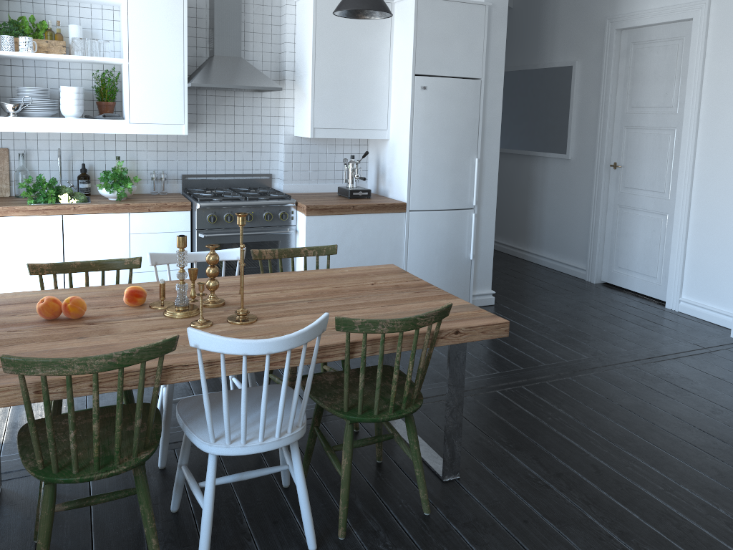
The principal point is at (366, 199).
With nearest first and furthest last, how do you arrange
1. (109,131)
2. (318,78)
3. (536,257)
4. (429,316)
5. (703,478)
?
(429,316) < (703,478) < (109,131) < (318,78) < (536,257)

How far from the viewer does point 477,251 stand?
5065 mm

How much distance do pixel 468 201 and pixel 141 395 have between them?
3390 millimetres

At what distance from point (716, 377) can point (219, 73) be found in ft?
12.3

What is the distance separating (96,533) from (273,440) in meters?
0.79

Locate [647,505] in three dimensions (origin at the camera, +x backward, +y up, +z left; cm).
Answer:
(-250, -121, -112)

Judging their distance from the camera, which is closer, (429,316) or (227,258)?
(429,316)

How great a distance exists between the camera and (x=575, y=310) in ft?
16.7

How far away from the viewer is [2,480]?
253 cm

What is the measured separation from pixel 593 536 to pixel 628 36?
14.9 feet

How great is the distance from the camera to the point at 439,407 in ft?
10.8

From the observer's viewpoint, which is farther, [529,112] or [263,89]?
[529,112]

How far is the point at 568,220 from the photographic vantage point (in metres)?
6.31

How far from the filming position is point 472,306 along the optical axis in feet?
8.75

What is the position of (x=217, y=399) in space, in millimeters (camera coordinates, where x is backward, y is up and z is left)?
(-2328, -736, 548)

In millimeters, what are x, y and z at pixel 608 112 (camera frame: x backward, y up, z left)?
(-5773, 803, -2212)

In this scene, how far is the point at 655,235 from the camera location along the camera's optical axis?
5.43 m

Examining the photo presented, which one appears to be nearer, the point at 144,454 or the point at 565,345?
the point at 144,454

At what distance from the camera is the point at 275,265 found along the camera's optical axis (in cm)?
450

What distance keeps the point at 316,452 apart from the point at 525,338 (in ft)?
6.83

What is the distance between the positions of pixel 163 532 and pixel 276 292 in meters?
1.00

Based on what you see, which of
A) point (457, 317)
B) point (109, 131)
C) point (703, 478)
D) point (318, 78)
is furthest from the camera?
point (318, 78)

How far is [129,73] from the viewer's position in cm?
418
